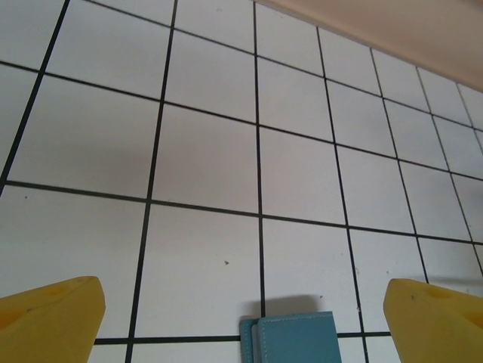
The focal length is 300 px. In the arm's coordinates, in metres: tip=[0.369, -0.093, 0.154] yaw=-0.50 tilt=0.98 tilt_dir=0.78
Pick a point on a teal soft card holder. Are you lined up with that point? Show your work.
Teal soft card holder: pixel (297, 338)
Going straight down, the gripper lands at: (163, 313)
Gap right in the image ≈ 0.099 m
Gap up in the image ≈ -0.017 m
Image right, in the arm's axes = (cos(yaw), sin(yaw)) = (cos(-0.50), sin(-0.50)) = (0.878, -0.479)
Image up, in the arm's axes = (-sin(yaw), cos(yaw)) = (0.479, 0.878)
Move = gap right · image right + gap up · image up = 0.099 · (0.878, -0.479) + (-0.017) · (0.479, 0.878) = (0.079, -0.062) m
Goal = tip + move = (0.369, -0.093) + (0.079, -0.062) = (0.448, -0.155) m
Distance to move = √(0.079² + (-0.062)²) = 0.100 m
Lined up (within 0.02 m)? 0.100 ≥ 0.02, so no
